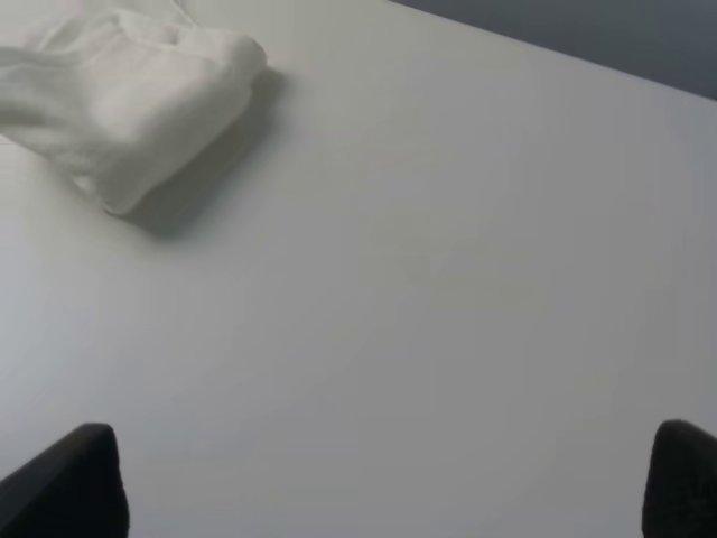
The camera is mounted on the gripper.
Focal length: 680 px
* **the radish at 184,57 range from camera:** not found
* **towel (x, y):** 124,101
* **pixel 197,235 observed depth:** 49.9 cm
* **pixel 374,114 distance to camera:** 56.5 cm
